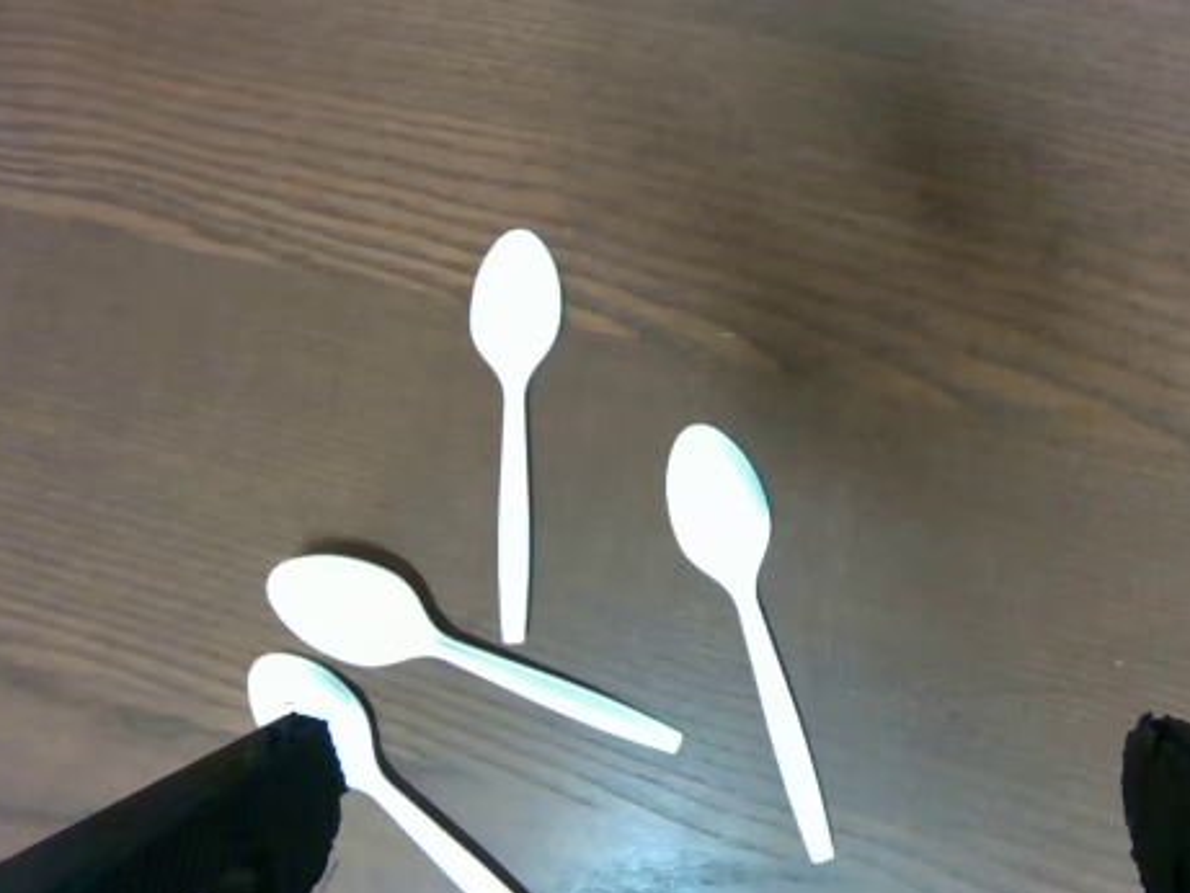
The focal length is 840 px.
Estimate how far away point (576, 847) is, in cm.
31.3
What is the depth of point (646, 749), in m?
0.32
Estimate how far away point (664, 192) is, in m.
0.35
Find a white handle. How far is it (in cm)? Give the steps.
Pixel: (780, 711)
Edge pixels: (745, 597), (825, 861)
Apparent span = sqrt((825 - 745)^2 + (861 - 597)^2) = 276 px
Physical span ≈ 10.1 cm
Distance from the camera = focal length * physical span / apparent span = 840 * 10.1 / 276 = 30.7 cm
